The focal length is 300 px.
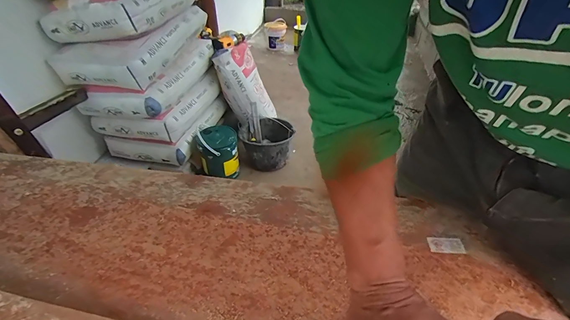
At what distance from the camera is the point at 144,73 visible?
1.006 meters

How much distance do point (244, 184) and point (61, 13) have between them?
2.597 feet

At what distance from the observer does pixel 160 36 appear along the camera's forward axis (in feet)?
3.369

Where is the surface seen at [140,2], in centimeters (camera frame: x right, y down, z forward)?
(-44.2, -48.3, 90.3)

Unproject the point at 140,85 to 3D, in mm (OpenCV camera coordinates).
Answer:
(-496, -255, 1017)

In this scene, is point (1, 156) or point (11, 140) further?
point (11, 140)

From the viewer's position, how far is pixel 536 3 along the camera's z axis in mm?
177

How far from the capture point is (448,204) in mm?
520

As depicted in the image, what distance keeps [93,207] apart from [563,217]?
713 mm

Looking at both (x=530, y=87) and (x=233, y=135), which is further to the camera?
(x=233, y=135)

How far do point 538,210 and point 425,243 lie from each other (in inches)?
6.24

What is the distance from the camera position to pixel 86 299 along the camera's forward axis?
408 millimetres

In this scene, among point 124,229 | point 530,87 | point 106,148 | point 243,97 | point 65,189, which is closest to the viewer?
point 530,87

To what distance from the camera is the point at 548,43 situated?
196 millimetres

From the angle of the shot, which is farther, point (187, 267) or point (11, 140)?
point (11, 140)

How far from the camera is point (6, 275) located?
443mm

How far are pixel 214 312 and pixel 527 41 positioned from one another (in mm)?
429

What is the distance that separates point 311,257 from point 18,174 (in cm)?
64.7

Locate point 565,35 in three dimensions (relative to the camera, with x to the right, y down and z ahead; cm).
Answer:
(17.8, -7.9, 18.7)

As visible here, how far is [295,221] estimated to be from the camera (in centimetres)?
51.3

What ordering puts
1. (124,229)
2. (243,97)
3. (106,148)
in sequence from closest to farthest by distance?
(124,229) → (106,148) → (243,97)

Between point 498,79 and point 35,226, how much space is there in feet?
2.275

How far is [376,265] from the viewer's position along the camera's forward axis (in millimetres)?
281
